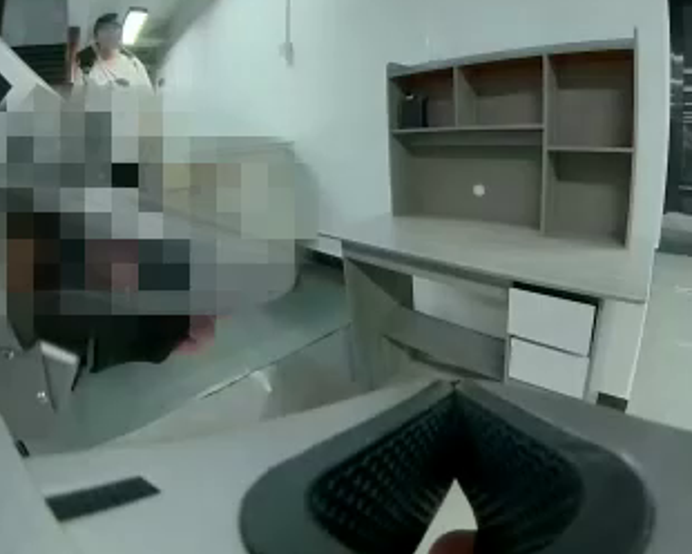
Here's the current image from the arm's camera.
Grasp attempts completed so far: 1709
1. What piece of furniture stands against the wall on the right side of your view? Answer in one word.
Desk
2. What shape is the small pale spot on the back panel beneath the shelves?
It is round.
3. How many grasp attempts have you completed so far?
1709 grasp attempts
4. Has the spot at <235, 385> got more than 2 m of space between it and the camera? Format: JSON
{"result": false}
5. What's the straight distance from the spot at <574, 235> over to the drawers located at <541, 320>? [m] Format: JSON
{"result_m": 0.373}
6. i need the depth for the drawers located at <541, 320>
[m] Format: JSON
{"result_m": 0.664}
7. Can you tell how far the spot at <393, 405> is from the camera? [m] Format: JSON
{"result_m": 0.097}
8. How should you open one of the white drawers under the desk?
Grip its front edge and pull it straight out slowly and gently.
